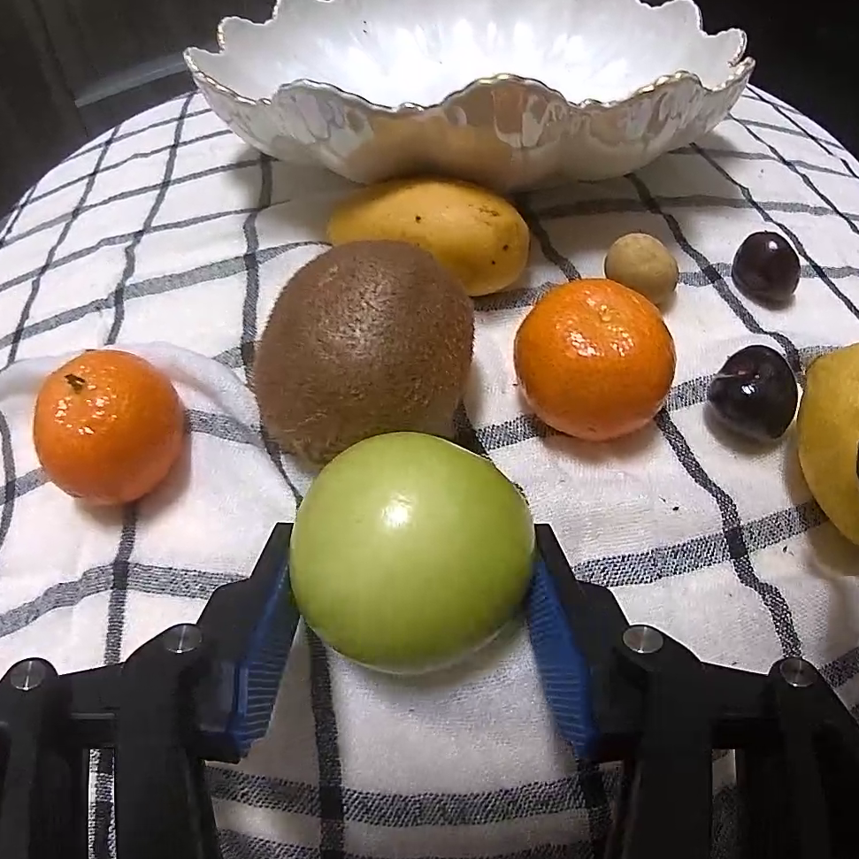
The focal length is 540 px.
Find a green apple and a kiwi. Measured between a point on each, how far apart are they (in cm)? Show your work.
Green apple: at (410, 541), depth ≈ 8.9 cm
Kiwi: at (365, 342), depth ≈ 12.5 cm
Gap across the image ≈ 3.8 cm
Depth gap = 12.5 − 8.9 = 3.6 cm
Straight-line distance = √(gap across the image² + depth gap²) = √(3.8² + 3.6²) = 5.2 cm
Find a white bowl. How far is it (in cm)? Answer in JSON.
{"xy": [528, 79], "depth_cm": 13.7}
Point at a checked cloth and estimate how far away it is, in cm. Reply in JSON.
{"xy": [429, 809], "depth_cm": 9.5}
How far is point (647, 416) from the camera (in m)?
0.137
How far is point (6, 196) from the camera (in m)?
0.762
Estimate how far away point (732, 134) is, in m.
0.265
